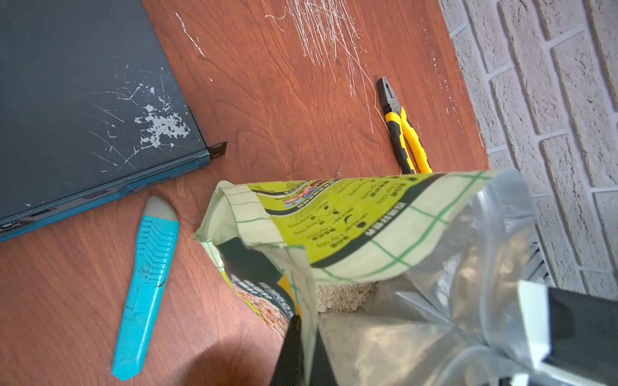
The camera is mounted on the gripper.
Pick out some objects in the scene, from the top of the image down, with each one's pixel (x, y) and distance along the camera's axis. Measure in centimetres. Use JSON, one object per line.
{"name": "scratched dark laptop", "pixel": [94, 111], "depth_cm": 17.8}
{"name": "yellow black pliers", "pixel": [400, 130], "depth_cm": 35.6}
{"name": "turquoise utility knife", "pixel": [158, 234], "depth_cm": 21.1}

